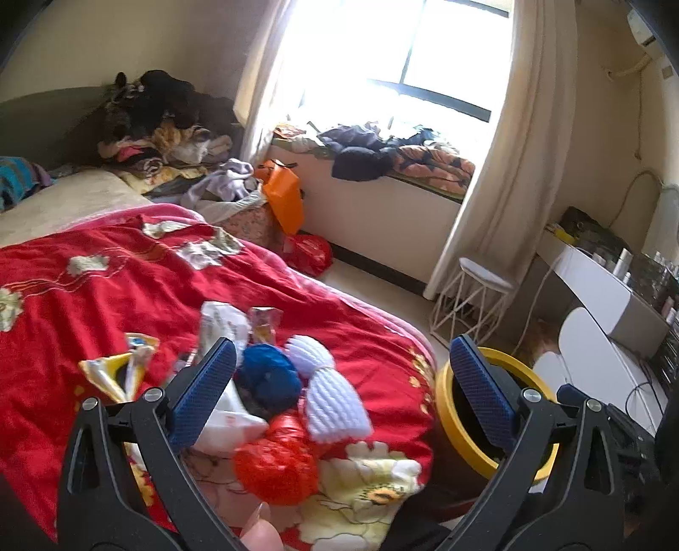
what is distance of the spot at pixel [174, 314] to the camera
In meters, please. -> 0.305 meters
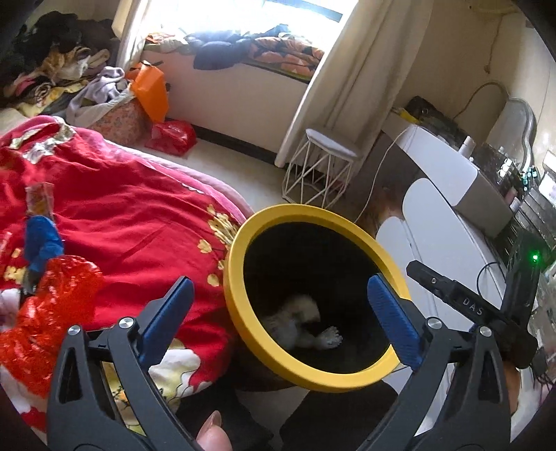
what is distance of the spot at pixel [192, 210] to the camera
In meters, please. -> 0.272 meters
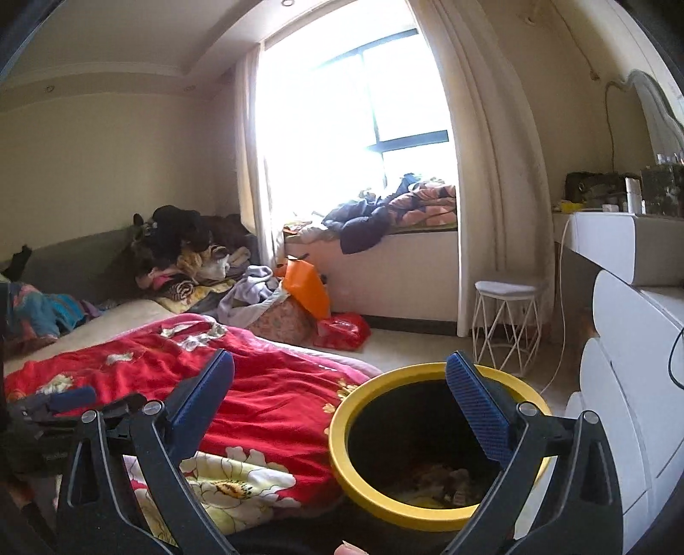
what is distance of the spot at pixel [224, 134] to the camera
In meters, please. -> 2.344 meters
